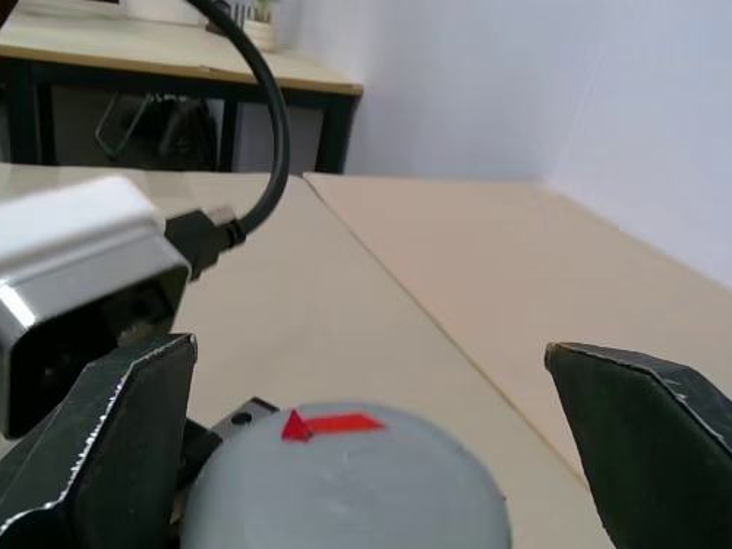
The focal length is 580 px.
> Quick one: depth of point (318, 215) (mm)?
600 mm
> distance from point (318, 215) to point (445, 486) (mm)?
530 mm
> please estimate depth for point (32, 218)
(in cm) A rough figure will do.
10 cm
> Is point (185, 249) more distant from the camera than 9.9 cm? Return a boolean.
true
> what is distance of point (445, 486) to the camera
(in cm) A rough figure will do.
8 cm
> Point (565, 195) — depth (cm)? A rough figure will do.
80 cm
